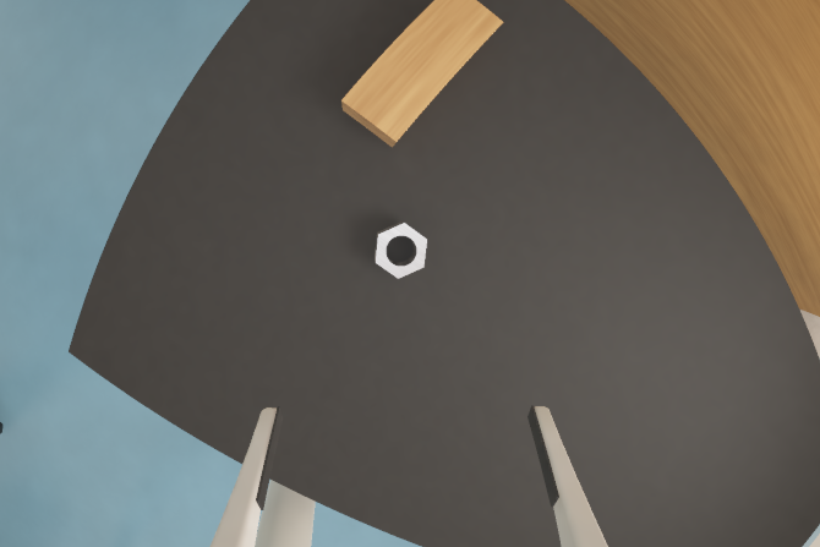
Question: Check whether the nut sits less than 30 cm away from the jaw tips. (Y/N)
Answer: Y

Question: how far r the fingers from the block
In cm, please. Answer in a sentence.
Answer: The block sits 26.4 cm from the gripper's fingertips.

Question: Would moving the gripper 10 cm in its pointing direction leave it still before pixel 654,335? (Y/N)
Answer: Y

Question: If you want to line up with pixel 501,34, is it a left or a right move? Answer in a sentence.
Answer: Aligning the TCP with pixel 501,34 requires a shift to the right.

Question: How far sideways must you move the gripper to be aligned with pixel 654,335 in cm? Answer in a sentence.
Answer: The side offset from the fingertips to pixel 654,335 works out to 27.9 cm right.

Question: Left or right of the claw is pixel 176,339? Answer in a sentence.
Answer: For alignment with pixel 176,339, the direction of travel is left.

